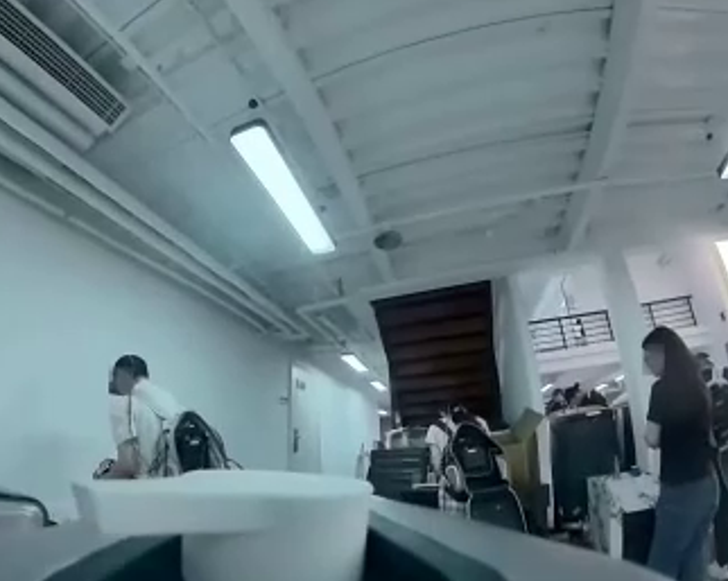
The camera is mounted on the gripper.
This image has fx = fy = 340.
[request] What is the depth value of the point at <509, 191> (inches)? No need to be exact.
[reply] 106 in.
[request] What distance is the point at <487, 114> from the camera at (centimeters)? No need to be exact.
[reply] 204 cm.
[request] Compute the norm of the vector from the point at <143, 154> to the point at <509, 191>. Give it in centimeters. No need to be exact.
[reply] 269 cm.
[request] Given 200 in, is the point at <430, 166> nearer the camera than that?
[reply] Yes.
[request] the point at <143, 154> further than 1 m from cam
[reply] Yes.
